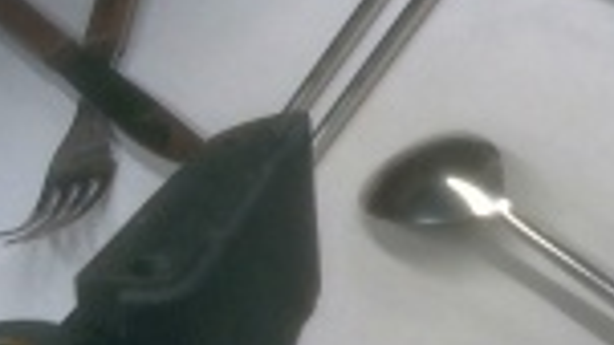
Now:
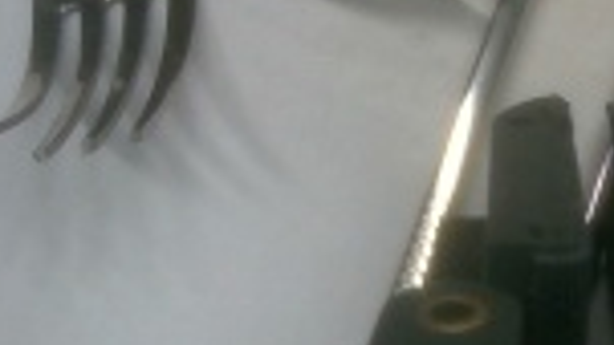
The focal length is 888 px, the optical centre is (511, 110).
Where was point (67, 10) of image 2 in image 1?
[55, 189]
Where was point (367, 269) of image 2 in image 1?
hidden
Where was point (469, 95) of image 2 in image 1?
hidden
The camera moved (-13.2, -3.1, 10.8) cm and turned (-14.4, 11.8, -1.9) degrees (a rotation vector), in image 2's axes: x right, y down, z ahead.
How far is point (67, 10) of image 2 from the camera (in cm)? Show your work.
Match in image 1: (55, 189)
Lens distortion: small
With the camera's turn undone = (55, 189) rotated by (14.4, -11.8, 1.9) degrees = (-215, -62)
Parallax in x = -215 - 67 = -282 px
Pixels from centre = -215 - 511 = -726 px
Depth = (focal length × move right - pixels from centre × move ahead) / parallax = (888 × (-13.2) - (-726) × 10.8) / (-282) = (-11721.6 - (-7840.8)) / (-282) = -3880.8 / (-282) = 13.8 cm
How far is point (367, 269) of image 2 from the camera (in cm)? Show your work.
Match in image 1: hidden, so can't triangulate
Depth by eye ≈ 11.2 cm
